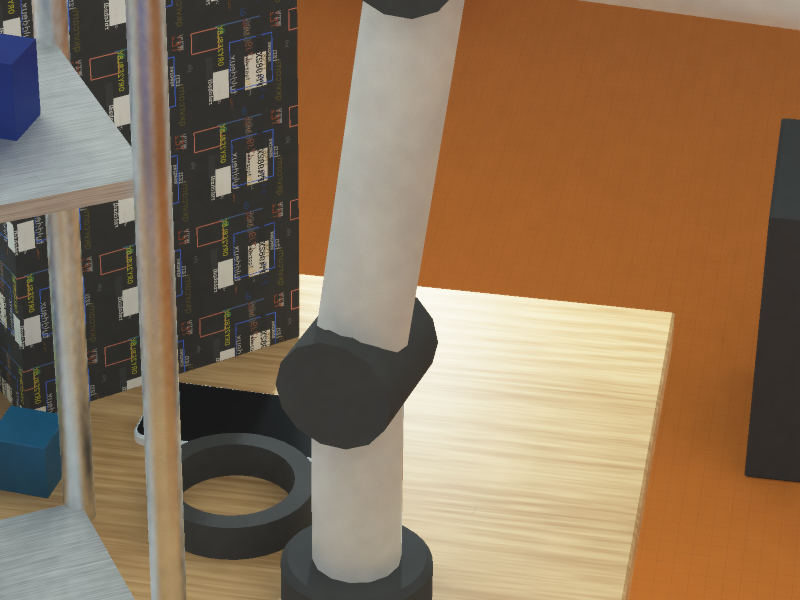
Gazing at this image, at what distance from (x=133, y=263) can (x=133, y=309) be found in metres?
0.035

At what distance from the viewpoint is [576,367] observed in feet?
6.109

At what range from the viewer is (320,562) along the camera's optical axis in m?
1.604

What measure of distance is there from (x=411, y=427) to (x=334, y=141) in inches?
70.21

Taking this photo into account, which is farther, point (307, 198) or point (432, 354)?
point (307, 198)

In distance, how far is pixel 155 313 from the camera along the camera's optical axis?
4.714 ft

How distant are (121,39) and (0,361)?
0.248 metres

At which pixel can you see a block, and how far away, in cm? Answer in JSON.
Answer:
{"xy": [29, 452], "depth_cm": 170.9}

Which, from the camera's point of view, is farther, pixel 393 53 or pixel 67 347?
pixel 67 347

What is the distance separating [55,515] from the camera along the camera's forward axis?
169.3 cm

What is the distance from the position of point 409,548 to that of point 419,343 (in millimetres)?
148

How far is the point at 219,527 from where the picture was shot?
5.451ft

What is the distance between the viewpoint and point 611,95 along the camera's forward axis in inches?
144.70

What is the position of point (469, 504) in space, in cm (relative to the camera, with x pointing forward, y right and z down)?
(172.6, 4.4, 12.8)

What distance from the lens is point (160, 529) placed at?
151.0cm

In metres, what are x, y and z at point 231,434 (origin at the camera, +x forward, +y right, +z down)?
(1.746, -0.107, 0.085)

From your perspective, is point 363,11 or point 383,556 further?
point 383,556

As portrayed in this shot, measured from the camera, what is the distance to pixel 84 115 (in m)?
1.460
